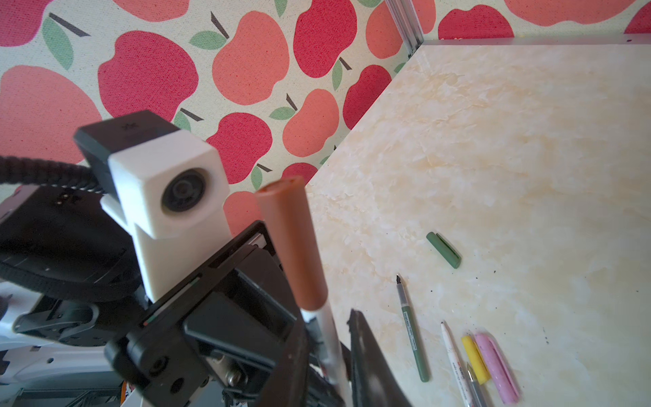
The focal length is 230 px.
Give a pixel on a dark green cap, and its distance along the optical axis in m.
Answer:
[443,250], 0.324 m

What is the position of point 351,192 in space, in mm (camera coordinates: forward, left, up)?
(511, -50, 2)

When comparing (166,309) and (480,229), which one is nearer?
(166,309)

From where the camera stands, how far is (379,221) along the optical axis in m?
0.428

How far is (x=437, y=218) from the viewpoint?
0.361 meters

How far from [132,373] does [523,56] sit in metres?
0.603

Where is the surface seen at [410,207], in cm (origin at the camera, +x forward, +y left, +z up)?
(40.0, -14.3, -2.2)

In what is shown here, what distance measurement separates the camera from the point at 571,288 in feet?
0.781

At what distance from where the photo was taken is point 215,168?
0.095m

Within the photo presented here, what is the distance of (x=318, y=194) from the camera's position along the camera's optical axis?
582 mm

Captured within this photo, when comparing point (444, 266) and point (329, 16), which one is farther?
point (329, 16)

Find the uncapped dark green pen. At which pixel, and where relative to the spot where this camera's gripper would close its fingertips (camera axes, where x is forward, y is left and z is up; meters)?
(412,334), offset (0.205, -0.112, -0.125)

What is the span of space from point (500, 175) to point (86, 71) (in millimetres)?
707

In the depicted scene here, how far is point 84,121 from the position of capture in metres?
0.429

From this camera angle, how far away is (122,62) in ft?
1.364

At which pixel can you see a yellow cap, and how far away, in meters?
[475, 360], 0.252 meters

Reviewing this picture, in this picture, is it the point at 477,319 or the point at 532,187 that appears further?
the point at 532,187

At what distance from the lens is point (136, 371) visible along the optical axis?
0.344ft

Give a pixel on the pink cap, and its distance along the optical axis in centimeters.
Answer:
[497,367], 23.8 centimeters

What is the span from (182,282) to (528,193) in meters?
0.390

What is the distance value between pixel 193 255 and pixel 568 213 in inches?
15.12
